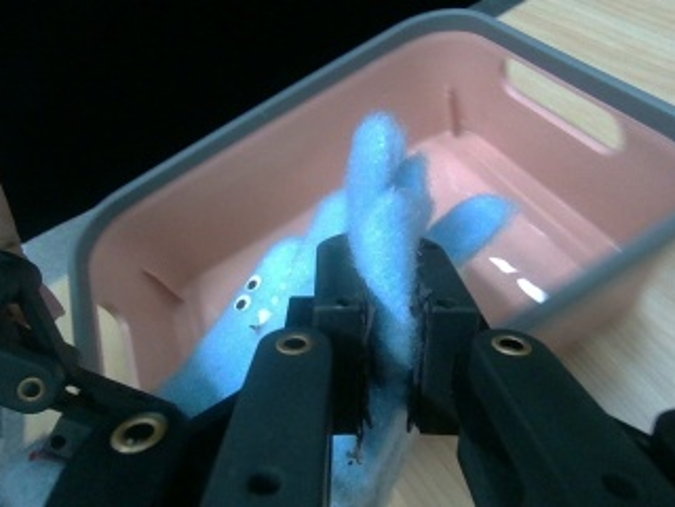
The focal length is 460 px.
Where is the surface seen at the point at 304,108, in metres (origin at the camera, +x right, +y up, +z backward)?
(-0.020, 0.089, -0.280)

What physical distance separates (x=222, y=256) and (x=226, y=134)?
9.1cm

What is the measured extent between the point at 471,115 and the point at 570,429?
288mm

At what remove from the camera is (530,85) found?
0.976 feet

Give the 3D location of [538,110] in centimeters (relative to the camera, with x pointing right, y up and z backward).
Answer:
(11.0, 7.8, -25.0)

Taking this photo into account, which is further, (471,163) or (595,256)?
(471,163)

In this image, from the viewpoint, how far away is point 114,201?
0.27m

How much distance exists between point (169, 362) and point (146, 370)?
28mm

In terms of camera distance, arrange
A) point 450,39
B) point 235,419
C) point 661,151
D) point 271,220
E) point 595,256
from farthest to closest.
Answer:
1. point 271,220
2. point 450,39
3. point 595,256
4. point 661,151
5. point 235,419

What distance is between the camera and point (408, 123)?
318 millimetres

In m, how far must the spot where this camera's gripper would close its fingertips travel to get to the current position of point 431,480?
0.14

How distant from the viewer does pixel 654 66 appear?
314 mm

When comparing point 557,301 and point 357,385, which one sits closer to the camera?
point 357,385

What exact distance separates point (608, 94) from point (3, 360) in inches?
9.12

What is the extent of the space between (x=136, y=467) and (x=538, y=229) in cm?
26.1

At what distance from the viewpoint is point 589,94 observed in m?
0.21

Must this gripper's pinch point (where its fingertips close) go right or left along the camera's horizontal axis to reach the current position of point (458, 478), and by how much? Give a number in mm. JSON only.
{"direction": "right", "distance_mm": 48}

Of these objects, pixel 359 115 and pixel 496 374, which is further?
pixel 359 115

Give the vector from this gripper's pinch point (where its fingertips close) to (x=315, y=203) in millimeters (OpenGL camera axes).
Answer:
(-23, 42, -217)

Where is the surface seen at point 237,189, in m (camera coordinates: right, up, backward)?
(-0.065, 0.042, -0.296)

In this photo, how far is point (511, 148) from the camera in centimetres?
29.1

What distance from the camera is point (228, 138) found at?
0.27m

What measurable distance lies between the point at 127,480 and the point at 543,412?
4.7cm

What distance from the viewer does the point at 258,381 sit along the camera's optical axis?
6.3cm

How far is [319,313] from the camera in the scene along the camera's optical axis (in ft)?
0.25

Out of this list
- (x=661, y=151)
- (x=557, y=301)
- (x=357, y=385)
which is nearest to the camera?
(x=357, y=385)

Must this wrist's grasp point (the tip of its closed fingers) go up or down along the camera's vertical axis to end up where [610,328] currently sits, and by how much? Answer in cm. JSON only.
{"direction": "down", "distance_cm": 3.1}
